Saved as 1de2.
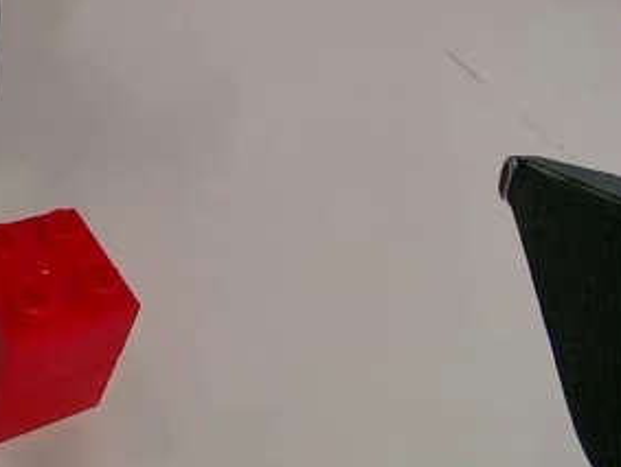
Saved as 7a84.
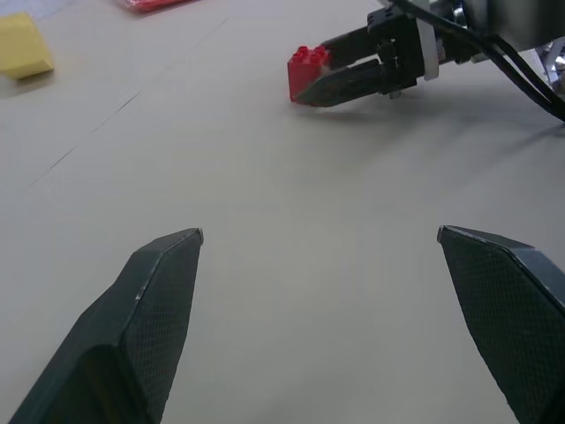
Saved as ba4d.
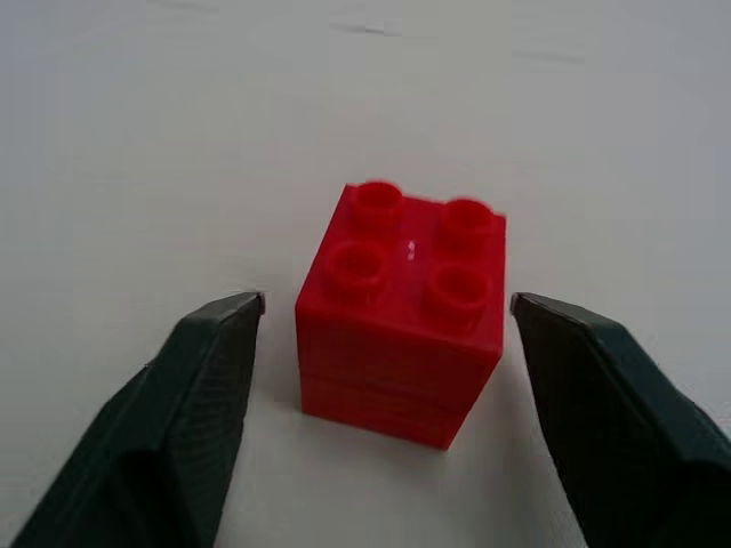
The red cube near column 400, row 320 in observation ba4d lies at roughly seven centimetres from the camera.
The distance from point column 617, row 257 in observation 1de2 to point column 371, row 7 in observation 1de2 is thirty-six centimetres.
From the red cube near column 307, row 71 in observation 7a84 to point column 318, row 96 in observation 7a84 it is two centimetres.
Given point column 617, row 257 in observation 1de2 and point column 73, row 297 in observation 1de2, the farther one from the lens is point column 73, row 297 in observation 1de2.
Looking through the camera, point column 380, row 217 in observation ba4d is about eight centimetres away.
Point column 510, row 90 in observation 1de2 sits forty-one centimetres from the camera.
